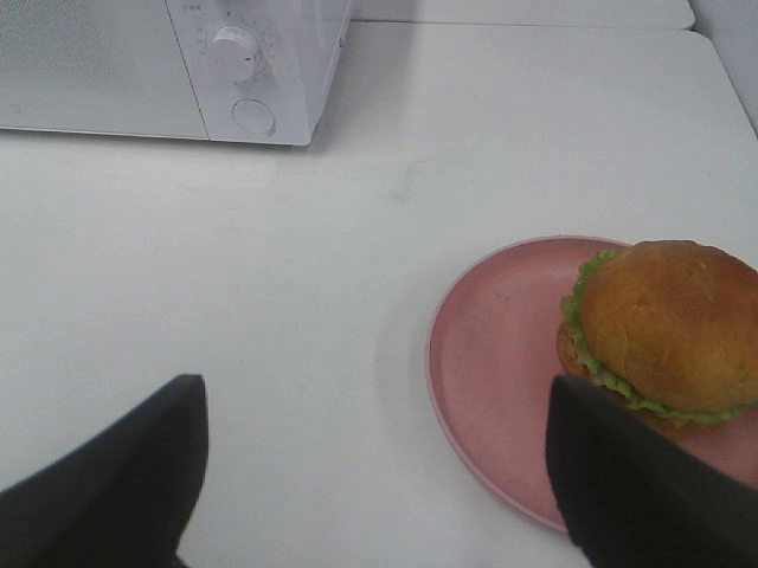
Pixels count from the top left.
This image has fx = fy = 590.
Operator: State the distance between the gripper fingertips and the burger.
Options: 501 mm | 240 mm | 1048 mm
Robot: 240 mm
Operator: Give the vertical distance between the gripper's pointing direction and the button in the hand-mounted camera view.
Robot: 9 mm up
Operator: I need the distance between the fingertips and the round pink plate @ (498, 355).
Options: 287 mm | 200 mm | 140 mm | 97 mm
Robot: 287 mm
